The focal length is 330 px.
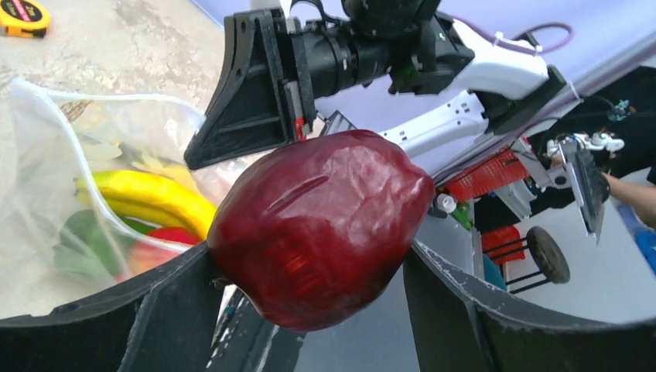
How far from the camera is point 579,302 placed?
231.9 centimetres

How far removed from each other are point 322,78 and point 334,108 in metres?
0.583

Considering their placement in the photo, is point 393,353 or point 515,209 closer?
point 393,353

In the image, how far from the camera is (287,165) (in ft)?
0.371

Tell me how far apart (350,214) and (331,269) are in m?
0.018

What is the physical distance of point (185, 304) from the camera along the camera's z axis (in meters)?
0.099

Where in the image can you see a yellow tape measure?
(23,15)

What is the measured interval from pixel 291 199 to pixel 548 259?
7.035 ft

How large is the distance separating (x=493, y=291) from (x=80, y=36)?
2.100 feet

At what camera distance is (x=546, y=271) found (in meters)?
1.818

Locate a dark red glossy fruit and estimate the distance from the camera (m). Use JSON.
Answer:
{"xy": [322, 225], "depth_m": 0.105}

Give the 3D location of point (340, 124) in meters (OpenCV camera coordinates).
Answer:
(0.020, -0.152, 0.811)

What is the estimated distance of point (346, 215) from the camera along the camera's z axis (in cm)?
10.8

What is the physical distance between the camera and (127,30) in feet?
1.835

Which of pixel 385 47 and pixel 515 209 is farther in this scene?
pixel 515 209

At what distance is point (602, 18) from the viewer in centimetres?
59.1

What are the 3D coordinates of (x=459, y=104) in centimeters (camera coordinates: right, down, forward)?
(20.2, -13.2, 52.8)

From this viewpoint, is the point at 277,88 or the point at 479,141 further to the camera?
the point at 479,141

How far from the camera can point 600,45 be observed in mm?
615
